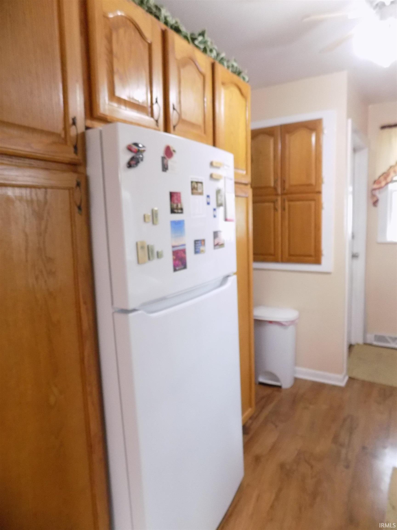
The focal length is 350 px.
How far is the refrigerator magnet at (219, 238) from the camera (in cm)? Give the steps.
Opposite edges: (218, 230), (219, 248)
True size ~ 7.8 cm
Apparent size = sqrt((219 - 218)**2 + (248 - 230)**2) = 18 px
Distance = focal length * true size / apparent size = 350 * 7.8 / 18 = 151.7 cm
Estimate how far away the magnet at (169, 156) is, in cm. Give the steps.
Opposite edges: (172, 147), (162, 170)
True size ~ 8.6 cm
Apparent size = sqrt((172 - 162)**2 + (170 - 147)**2) = 25 px
Distance = focal length * true size / apparent size = 350 * 8.6 / 25 = 120.4 cm
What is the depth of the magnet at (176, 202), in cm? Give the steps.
Opposite edges: (175, 191), (177, 213)
True size ~ 7.7 cm
Apparent size = sqrt((177 - 175)**2 + (213 - 191)**2) = 22 px
Distance = focal length * true size / apparent size = 350 * 7.7 / 22 = 122.5 cm
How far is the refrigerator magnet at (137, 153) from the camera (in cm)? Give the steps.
Opposite edges: (135, 142), (135, 167)
True size ~ 7.7 cm
Apparent size = 167 - 142 = 25 px
Distance = focal length * true size / apparent size = 350 * 7.7 / 25 = 107.8 cm
